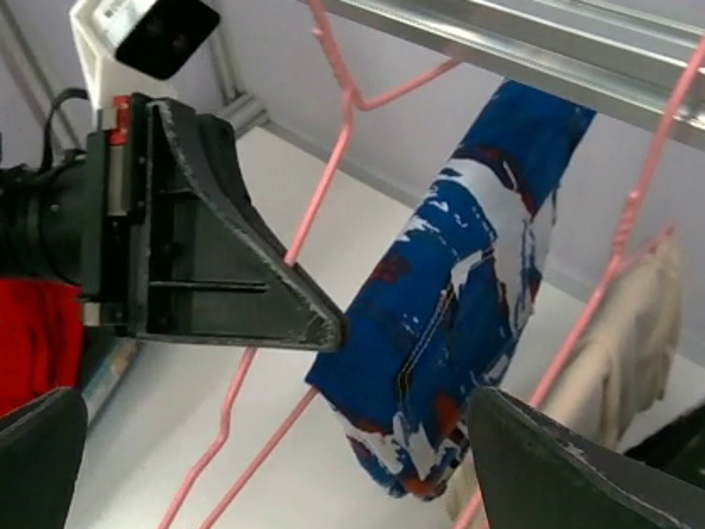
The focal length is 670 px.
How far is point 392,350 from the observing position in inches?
14.16

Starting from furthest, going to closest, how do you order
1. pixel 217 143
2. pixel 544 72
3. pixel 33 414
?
1. pixel 217 143
2. pixel 544 72
3. pixel 33 414

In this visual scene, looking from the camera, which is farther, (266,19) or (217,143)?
(266,19)

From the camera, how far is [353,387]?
35.3 cm

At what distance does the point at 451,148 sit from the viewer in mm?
808

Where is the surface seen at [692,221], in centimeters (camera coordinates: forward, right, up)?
(65.0, 31.5, 3.9)

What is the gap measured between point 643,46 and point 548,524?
0.601 ft

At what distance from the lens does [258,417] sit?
705 millimetres

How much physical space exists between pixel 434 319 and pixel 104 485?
465mm

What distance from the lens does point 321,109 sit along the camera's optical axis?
933 mm

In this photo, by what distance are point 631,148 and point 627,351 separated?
11.05 inches

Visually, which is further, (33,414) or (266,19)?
(266,19)

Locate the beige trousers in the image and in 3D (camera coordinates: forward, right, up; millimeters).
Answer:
(617, 334), at (418, 161, -44)

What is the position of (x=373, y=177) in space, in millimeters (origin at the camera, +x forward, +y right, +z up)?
(933, 27, 119)

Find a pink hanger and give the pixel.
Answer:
(234, 385)

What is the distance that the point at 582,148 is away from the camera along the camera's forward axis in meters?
0.680

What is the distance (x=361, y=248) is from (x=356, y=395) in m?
0.503

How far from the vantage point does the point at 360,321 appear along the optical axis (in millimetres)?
358

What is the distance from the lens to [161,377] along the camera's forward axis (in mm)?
747

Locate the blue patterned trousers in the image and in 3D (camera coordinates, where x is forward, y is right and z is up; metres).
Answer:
(468, 295), at (0.400, 0.068, -0.019)
